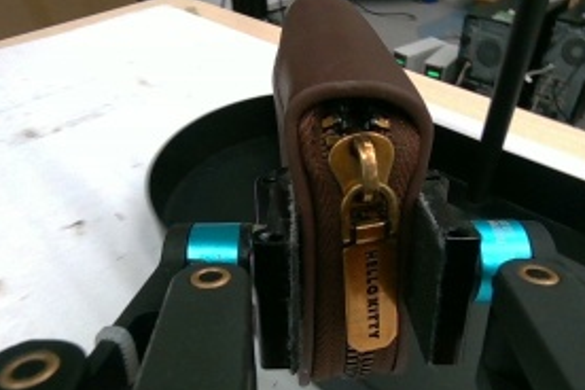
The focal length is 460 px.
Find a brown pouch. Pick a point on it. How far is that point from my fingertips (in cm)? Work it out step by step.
Where the fingertips would meet: pixel (347, 259), depth ~ 11.2 cm
Brown pouch: pixel (346, 100), depth ~ 8.8 cm
Ahead = object depth - fingertip depth = 8.8 - 11.2 = -2.4 cm
Right of the fingertips ~ -0.2 cm
Down from the fingertips ~ -3.2 cm
Distance = sqrt(ahead**2 + right**2 + down**2) = sqrt((-2.4)**2 + (-0.2)**2 + (-3.2)**2) = 4.0 cm
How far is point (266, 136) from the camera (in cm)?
30.5
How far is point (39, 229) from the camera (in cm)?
24.9
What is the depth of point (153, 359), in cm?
5.7
